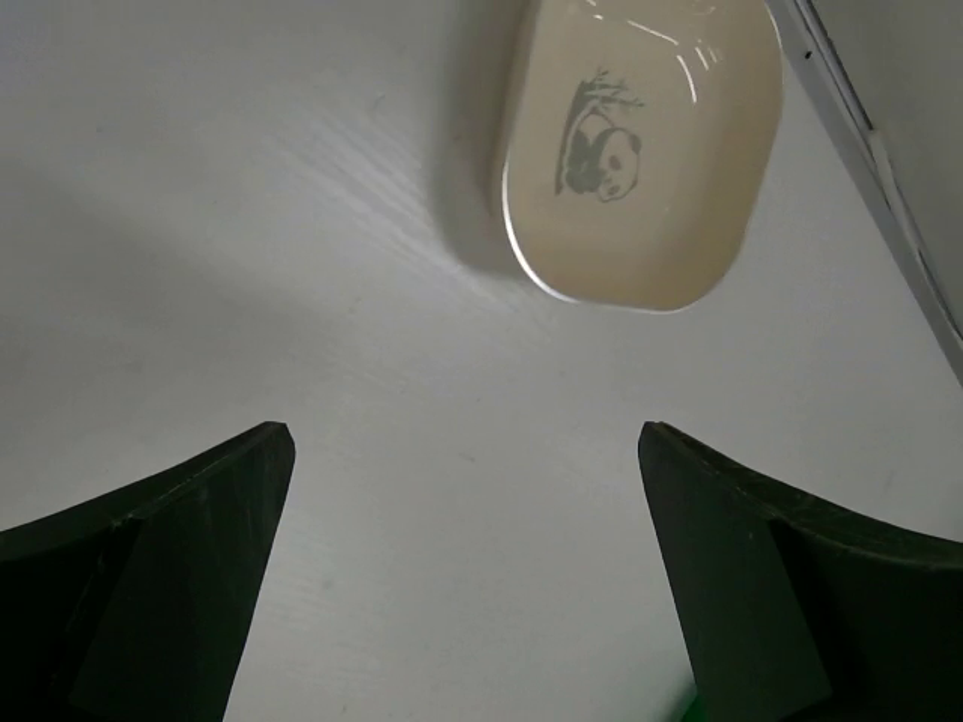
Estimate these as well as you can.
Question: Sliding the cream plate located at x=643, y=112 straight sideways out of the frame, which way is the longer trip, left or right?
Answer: left

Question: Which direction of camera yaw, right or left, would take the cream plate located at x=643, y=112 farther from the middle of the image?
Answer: left

